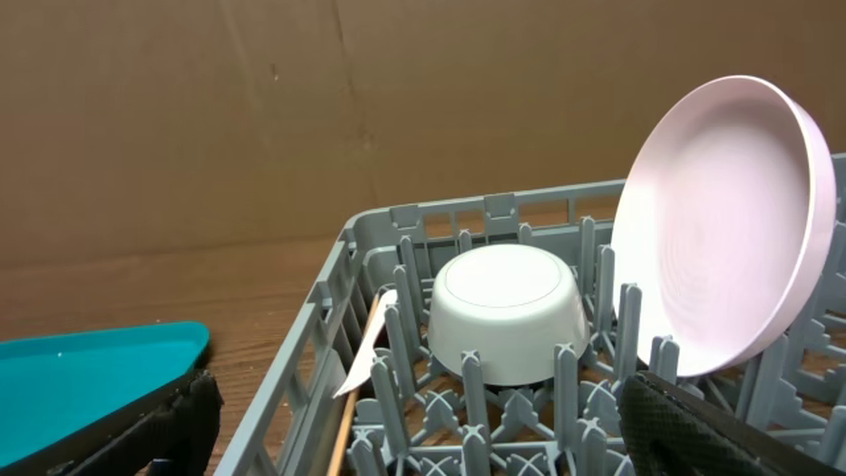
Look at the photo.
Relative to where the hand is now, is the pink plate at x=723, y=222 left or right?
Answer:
right
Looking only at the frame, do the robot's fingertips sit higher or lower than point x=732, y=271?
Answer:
lower
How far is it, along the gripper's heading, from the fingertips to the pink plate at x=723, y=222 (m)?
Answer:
0.170 meters
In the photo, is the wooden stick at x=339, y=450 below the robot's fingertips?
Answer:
yes
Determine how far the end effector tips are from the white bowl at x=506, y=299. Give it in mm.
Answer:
188 millimeters
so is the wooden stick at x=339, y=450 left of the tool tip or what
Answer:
yes
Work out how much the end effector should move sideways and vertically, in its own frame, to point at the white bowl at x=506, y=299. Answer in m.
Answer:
0.055 meters to the right / 0.079 meters down
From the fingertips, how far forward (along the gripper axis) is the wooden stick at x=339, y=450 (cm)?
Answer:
12.1 centimeters
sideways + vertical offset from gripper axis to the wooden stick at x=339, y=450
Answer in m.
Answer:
0.052 meters to the left / 0.168 meters down
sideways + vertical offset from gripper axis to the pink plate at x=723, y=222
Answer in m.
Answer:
0.185 meters to the right / 0.029 meters down
